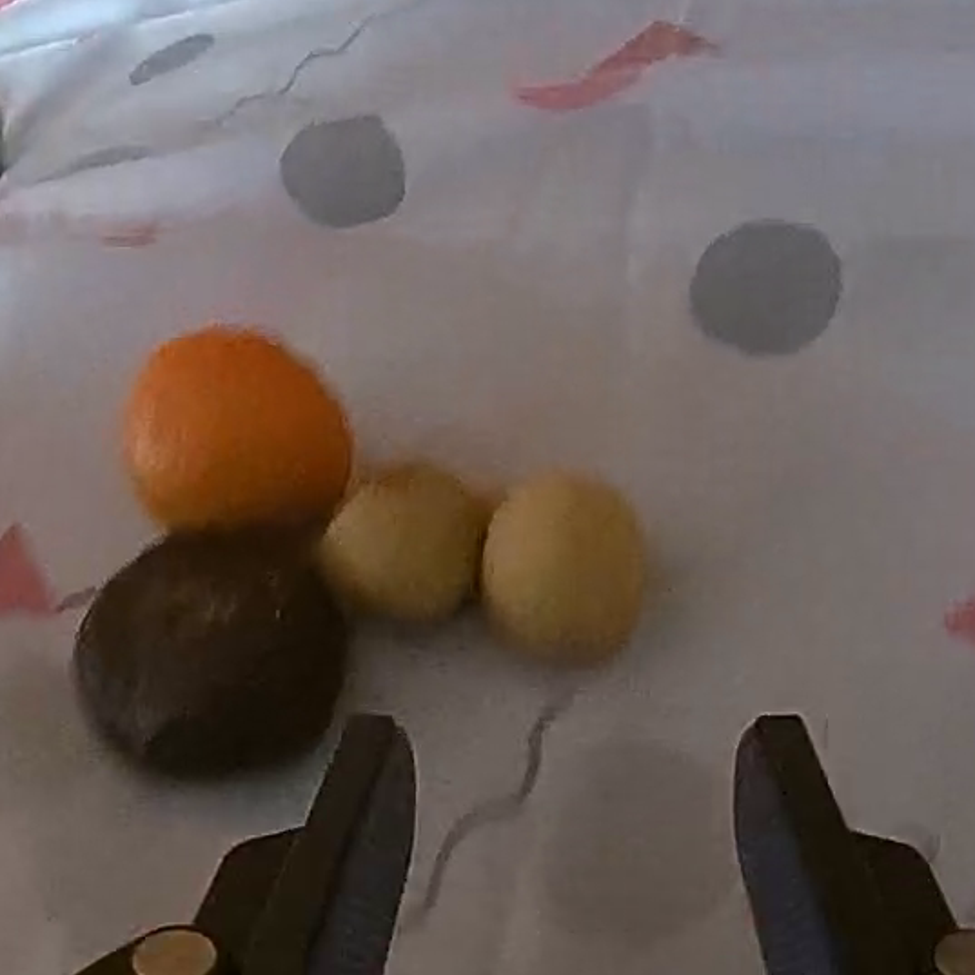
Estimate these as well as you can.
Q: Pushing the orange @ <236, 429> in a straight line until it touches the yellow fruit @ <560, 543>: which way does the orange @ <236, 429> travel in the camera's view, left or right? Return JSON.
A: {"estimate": "right"}
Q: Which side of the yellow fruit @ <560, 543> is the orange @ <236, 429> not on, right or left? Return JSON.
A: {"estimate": "right"}
